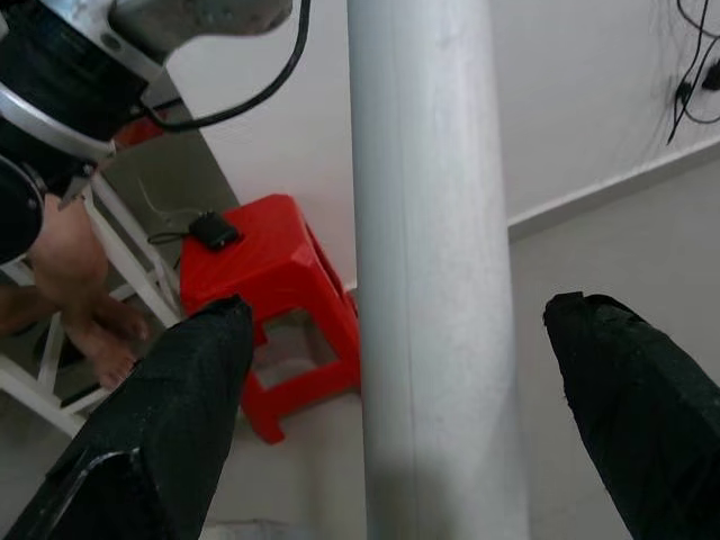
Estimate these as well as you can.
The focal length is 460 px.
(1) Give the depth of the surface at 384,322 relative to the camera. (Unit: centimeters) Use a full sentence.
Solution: The surface at 384,322 sits 8.8 centimeters from the camera.
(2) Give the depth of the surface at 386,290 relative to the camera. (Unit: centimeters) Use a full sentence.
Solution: The surface at 386,290 sits 8.9 centimeters from the camera.
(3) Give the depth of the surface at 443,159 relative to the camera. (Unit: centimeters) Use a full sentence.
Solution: The surface at 443,159 sits 8.8 centimeters from the camera.
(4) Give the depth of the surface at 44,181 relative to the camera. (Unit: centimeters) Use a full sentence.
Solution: The surface at 44,181 sits 22.9 centimeters from the camera.
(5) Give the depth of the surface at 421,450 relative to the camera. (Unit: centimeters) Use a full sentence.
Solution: The surface at 421,450 sits 8.0 centimeters from the camera.
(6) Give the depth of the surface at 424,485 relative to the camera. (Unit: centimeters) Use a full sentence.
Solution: The surface at 424,485 sits 8.0 centimeters from the camera.
